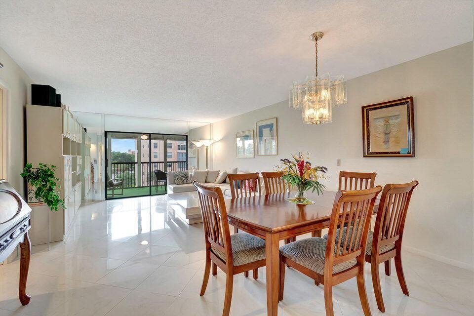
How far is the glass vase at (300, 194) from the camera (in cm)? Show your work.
Edge pixels: (300, 183), (300, 202)
Actual size ~ 18.1 cm
Size in the image = 202 - 183 = 19 px
Focal length ~ 220 px
Depth = focal length * actual size / size in the image = 220 * 18.1 / 19 = 209.6 cm
